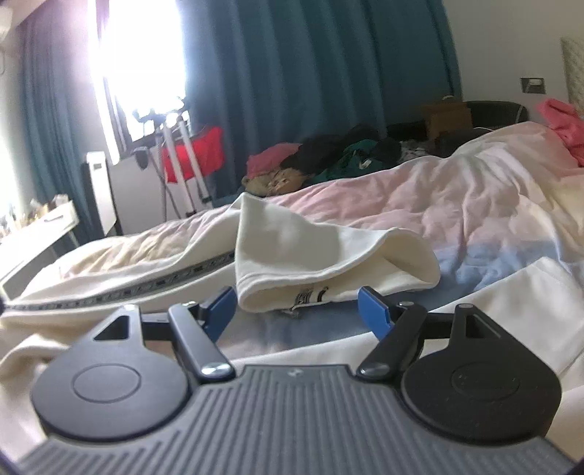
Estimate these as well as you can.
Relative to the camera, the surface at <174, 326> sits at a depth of 7.7 centimeters.
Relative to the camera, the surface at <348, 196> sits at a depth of 48.3 centimeters.
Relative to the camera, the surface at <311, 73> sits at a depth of 133.5 centimeters.
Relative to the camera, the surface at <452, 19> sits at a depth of 115.6 centimeters.
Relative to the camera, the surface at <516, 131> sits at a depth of 48.5 centimeters.
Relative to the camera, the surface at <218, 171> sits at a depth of 136.5 centimeters.
